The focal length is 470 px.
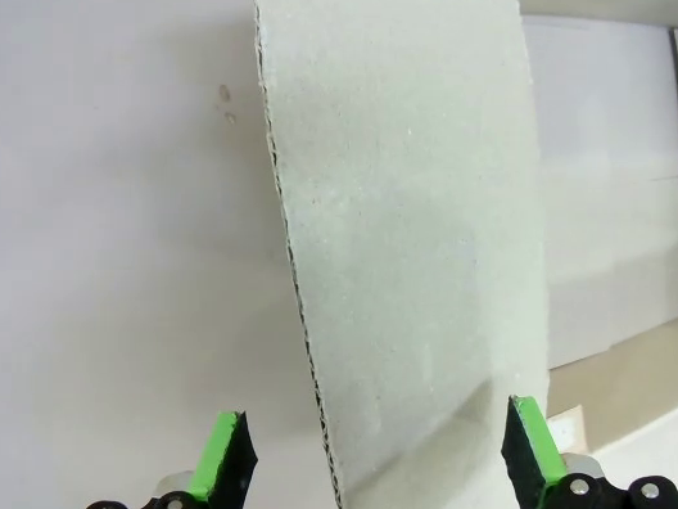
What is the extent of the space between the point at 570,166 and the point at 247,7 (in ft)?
0.752

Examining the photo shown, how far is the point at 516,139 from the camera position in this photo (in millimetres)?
140

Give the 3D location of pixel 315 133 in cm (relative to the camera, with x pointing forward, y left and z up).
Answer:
(11.7, 0.6, 3.1)

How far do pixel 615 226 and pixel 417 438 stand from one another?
0.833 ft

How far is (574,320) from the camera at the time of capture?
307mm

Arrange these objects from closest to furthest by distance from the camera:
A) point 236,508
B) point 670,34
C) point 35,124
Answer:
point 236,508, point 35,124, point 670,34

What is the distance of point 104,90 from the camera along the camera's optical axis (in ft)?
0.762

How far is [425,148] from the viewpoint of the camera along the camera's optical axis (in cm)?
12.7

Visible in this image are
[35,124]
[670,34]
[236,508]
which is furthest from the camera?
[670,34]

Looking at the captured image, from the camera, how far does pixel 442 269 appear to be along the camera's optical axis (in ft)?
0.439

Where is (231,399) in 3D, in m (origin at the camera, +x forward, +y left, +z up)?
(0.276, 0.067, -0.089)

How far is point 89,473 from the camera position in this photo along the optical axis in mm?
267

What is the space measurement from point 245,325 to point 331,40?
7.53 inches

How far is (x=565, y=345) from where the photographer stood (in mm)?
309

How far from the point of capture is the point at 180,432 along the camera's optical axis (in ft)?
0.897

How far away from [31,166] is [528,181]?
260 millimetres

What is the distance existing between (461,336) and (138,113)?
8.22 inches

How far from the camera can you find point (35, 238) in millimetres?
238

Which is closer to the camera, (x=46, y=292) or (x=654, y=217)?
(x=46, y=292)

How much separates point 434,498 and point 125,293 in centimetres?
20.2

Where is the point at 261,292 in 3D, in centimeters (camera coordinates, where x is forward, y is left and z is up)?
(26.8, 4.5, -2.2)

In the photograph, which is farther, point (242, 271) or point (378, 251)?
point (242, 271)

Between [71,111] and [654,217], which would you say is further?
[654,217]
